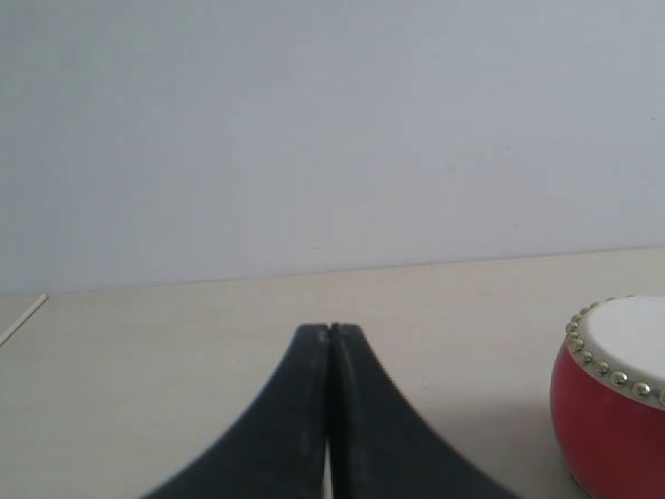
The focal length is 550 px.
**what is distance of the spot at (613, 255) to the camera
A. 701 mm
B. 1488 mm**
A

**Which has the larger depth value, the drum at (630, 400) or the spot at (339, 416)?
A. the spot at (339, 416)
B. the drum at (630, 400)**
B

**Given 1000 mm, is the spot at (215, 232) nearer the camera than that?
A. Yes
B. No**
A

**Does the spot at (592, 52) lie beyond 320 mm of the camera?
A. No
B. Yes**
B

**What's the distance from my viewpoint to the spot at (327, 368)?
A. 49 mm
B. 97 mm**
B

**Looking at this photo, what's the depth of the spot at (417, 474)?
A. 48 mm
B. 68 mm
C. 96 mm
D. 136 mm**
B

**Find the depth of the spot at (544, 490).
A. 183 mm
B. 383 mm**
B

